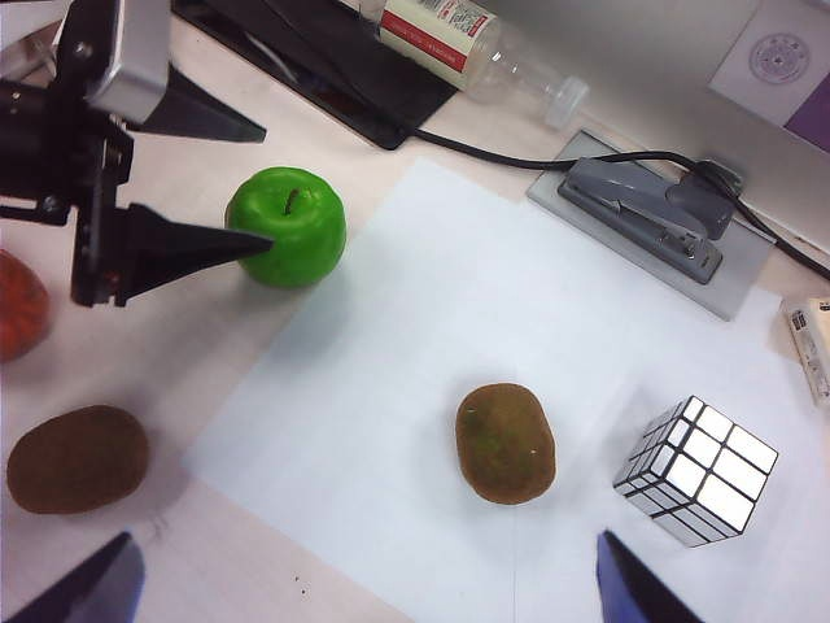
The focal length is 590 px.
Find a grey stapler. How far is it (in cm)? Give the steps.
Position in the image: (672, 219)
Edge pixels: (586, 158), (713, 239)
Apparent span = √((713 - 586)² + (239 - 158)²) = 151 px
True span ≈ 11.2 cm
Distance = focal length × true span / apparent span = 590 × 11.2 / 151 = 43.8 cm
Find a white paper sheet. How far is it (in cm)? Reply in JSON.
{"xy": [462, 291], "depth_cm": 44.1}
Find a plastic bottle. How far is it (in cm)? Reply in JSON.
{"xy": [454, 38], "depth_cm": 48.0}
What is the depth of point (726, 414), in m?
0.413
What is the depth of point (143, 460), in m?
0.348
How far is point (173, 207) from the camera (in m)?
0.454
